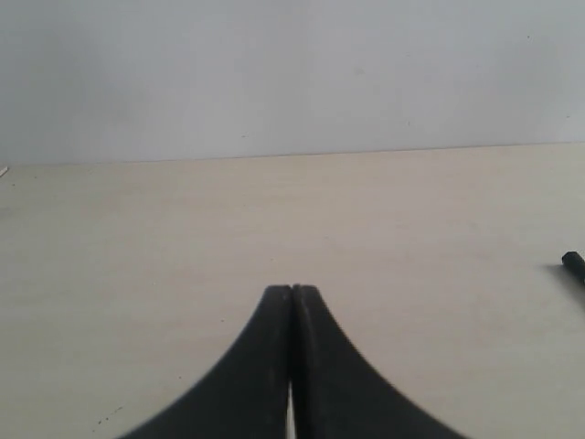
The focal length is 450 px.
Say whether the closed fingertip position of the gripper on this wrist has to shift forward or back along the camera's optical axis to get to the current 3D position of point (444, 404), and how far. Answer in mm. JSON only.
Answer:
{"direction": "forward", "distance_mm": 193}

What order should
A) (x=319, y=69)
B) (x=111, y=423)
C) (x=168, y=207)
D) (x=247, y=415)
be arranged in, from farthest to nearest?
1. (x=319, y=69)
2. (x=168, y=207)
3. (x=111, y=423)
4. (x=247, y=415)

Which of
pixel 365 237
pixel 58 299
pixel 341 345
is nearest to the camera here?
pixel 341 345

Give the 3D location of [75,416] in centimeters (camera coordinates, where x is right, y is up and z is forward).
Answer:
(-14.8, -14.9, 31.2)

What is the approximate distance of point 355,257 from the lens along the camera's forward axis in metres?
0.460

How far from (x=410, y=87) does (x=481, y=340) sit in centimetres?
40.3

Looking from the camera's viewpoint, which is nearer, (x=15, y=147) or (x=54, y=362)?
(x=54, y=362)

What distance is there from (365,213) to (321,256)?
0.103 meters

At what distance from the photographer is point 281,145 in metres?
0.696

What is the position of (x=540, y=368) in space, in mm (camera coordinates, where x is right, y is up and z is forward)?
(185, -125, 337)

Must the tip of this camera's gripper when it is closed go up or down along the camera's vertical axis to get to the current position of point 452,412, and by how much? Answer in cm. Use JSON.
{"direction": "down", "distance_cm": 11.2}

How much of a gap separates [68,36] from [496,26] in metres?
0.571

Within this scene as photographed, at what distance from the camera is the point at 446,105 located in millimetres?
675

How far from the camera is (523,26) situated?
616 millimetres

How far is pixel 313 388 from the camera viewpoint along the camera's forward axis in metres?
0.072

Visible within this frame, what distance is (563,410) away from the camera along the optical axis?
306 mm

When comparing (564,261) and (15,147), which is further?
(15,147)

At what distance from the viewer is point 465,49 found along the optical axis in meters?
0.630

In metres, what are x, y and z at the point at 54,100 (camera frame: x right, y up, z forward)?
(-0.333, 0.140, 0.640)

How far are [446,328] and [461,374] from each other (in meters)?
0.046

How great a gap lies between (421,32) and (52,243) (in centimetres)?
53.1

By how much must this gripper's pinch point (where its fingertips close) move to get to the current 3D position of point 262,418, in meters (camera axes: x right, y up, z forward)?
(-0.006, 0.002, -0.057)

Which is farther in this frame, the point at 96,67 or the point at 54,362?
the point at 96,67

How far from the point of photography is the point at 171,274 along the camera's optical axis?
446mm

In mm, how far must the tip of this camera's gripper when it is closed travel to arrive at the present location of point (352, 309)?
287

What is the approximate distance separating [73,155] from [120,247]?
27.1 centimetres

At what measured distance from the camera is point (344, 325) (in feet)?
1.246
